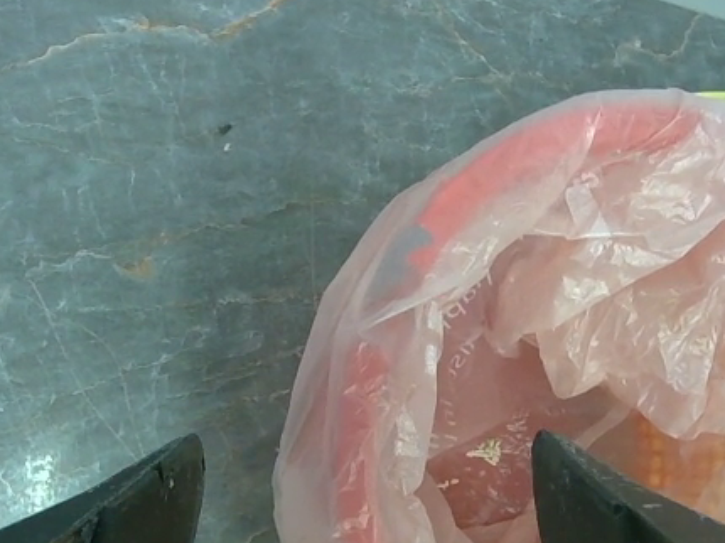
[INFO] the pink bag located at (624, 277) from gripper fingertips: 15.8 centimeters
